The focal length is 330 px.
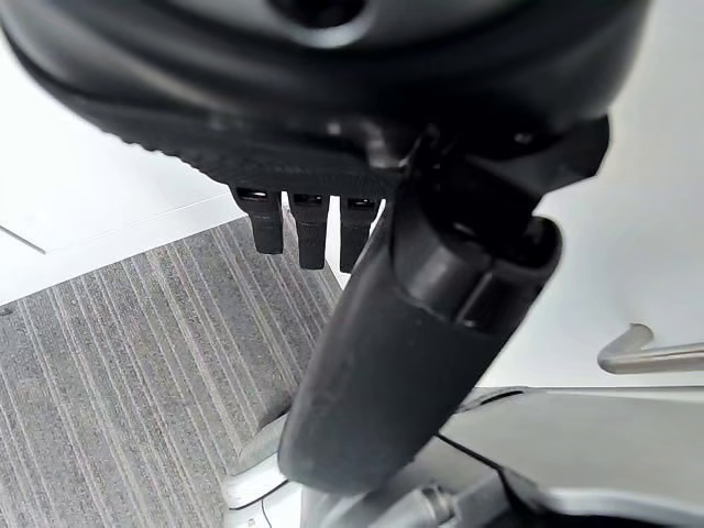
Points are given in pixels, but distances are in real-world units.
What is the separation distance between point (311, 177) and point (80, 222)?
1.927ft

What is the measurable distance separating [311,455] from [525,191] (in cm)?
6.0

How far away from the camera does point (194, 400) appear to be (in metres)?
0.554

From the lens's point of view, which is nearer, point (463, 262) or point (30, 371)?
point (463, 262)

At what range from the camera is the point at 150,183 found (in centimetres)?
48.3

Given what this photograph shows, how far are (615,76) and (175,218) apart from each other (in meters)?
0.633

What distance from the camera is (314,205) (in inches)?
4.51

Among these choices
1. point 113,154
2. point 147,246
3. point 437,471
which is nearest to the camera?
point 437,471

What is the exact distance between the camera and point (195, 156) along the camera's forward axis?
61 mm

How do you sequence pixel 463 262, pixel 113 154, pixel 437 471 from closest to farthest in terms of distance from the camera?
pixel 463 262 → pixel 437 471 → pixel 113 154

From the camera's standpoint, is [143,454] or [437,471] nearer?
[437,471]

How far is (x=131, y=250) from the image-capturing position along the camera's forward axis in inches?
23.23

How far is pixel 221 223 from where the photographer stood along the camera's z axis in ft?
2.115

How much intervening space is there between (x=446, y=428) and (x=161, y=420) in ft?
1.989

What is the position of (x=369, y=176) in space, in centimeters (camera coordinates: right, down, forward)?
(0.1, -1.8, 5.9)

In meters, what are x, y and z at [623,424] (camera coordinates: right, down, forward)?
(0.051, 0.029, 0.064)

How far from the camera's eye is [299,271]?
644mm

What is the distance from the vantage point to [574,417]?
0.072m

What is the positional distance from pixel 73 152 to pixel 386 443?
0.502 metres

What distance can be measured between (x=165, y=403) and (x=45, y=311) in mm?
254

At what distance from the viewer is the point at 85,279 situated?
57.6 cm

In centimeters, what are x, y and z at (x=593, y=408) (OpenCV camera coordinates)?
(5.1, 3.0, 7.4)

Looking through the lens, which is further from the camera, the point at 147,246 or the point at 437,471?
the point at 147,246
